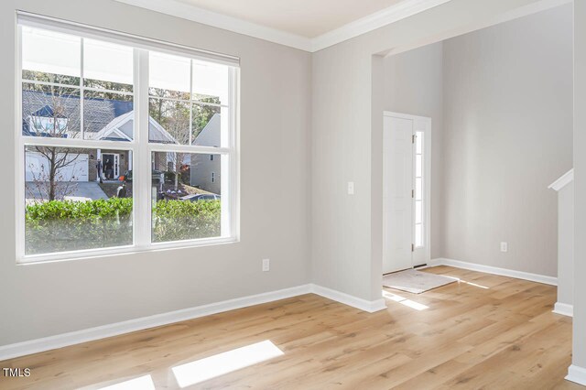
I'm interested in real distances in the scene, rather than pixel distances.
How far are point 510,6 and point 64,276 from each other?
3792 millimetres

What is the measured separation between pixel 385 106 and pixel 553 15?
220 cm

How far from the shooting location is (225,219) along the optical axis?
397 cm

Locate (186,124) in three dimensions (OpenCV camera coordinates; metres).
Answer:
(-0.98, -0.64, 3.70)

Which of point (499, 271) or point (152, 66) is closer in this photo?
point (152, 66)

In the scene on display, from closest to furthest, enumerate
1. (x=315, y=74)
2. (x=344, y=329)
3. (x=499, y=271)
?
(x=344, y=329)
(x=315, y=74)
(x=499, y=271)

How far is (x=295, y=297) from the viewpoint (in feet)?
14.2

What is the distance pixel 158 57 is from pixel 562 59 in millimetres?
4519

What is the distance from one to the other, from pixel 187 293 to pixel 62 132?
1.68 m

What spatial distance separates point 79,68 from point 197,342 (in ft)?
7.63

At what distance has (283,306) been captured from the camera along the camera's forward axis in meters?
4.02

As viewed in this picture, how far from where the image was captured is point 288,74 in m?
4.29

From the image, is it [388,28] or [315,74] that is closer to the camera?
[388,28]

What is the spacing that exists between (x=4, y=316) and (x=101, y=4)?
7.96 feet

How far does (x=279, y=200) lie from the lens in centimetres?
426

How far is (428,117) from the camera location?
576 cm

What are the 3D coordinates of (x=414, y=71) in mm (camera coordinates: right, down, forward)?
(1691, -1717, 5605)

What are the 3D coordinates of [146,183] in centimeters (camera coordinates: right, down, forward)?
(-126, -10, 345)

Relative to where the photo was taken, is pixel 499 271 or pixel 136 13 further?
pixel 499 271

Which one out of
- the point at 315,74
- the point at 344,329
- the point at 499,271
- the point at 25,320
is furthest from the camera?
the point at 499,271

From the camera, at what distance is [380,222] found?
13.0 ft

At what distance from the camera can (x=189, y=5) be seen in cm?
349

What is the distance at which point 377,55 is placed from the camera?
3832mm
